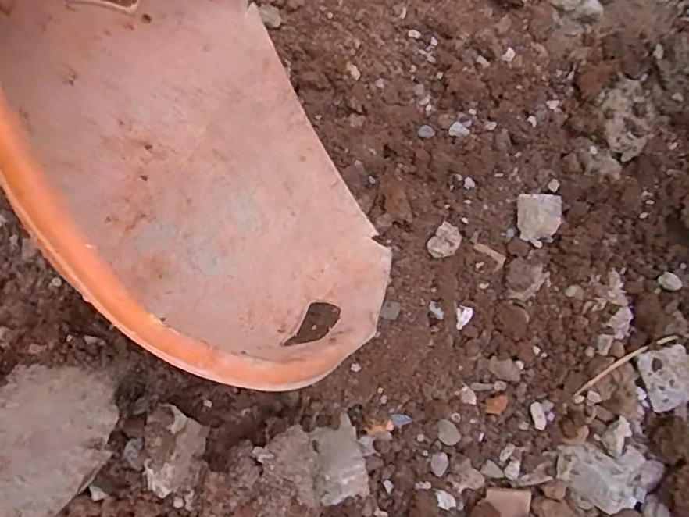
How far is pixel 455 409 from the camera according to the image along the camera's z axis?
0.80m

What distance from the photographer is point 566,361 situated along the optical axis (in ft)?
2.81

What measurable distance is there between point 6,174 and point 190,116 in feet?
0.88

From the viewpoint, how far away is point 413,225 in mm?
763

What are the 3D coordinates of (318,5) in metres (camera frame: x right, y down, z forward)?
(-0.039, -0.378, 0.797)

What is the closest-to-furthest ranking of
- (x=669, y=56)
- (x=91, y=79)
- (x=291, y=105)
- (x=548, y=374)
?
(x=91, y=79), (x=291, y=105), (x=548, y=374), (x=669, y=56)

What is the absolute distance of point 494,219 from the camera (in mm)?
861

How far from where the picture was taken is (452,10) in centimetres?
86.1

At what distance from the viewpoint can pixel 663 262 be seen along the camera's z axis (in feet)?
2.98

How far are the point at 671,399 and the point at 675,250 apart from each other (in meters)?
0.25

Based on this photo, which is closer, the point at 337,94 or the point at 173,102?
the point at 173,102

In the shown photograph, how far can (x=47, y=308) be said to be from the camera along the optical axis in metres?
0.57

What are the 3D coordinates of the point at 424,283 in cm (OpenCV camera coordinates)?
(11.0, 3.5, 73.6)

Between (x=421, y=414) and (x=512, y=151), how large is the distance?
0.43 m

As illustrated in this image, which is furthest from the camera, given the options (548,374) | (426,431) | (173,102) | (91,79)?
(548,374)

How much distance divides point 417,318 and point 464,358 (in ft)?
0.46

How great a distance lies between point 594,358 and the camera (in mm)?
861

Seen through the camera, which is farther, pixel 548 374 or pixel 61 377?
pixel 548 374

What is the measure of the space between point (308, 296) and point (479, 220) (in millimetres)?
407

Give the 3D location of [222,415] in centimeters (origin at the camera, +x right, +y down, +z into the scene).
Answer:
(-13.9, 17.9, 60.8)

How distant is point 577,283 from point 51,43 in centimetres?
78.8

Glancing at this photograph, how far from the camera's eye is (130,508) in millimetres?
542

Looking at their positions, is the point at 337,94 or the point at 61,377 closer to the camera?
the point at 61,377
